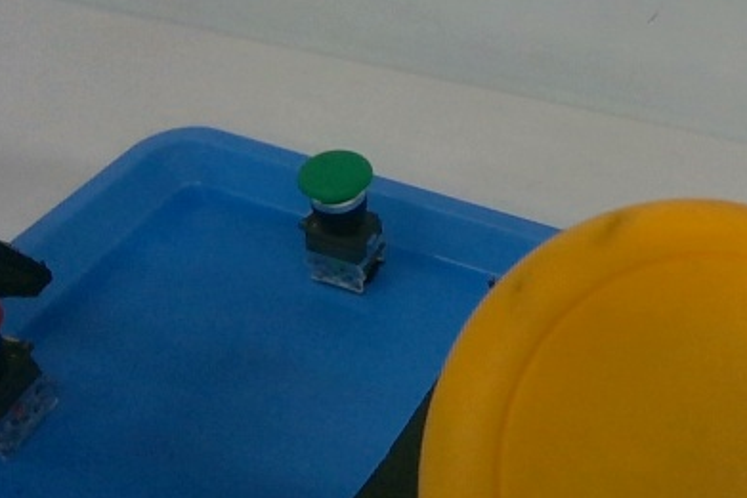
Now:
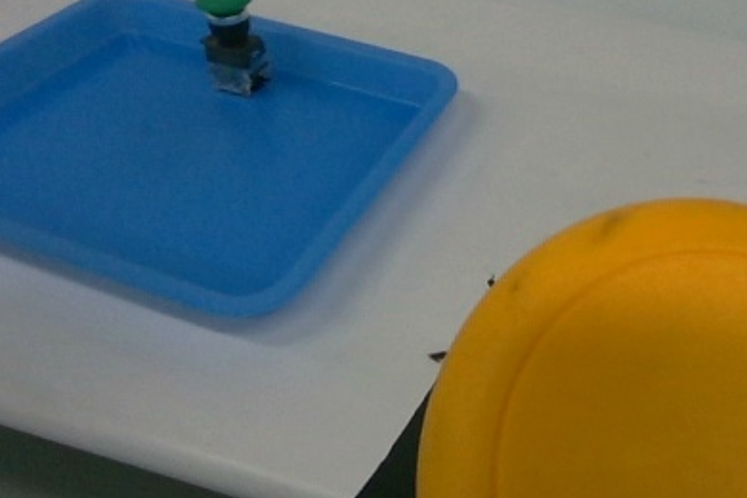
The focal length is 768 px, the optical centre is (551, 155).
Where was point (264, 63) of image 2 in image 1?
[380, 247]
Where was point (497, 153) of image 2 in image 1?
hidden
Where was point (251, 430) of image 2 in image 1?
out of view
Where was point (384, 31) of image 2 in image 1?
[514, 173]
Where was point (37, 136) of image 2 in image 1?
[81, 372]
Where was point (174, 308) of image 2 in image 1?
out of view
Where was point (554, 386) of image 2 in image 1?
moved
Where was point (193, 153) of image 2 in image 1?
[300, 399]
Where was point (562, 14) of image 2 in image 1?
[725, 140]
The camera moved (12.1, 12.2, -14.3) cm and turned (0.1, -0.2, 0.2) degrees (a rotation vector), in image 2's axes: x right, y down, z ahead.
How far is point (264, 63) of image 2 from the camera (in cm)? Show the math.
Same point in image 1: (380, 247)
Lens distortion: small
Without the rotation = (380, 247) rotated by (-0.1, 0.2, -0.2) degrees = (383, 249)
Disparity in y = 249 - 63 = 186 px
Pixels from centre = 249 - 155 = 94 px
Depth = (focal length · move down - pixels from centre · move ahead) / disparity = (768 · 12.2 - 94 · (-14.3)) / 186 = (9369.6 - (-1344.2)) / 186 = 10713.8 / 186 = 57.6 cm
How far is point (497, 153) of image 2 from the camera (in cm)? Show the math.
Same point in image 1: hidden, so can't triangulate
Depth ≈ 54.5 cm
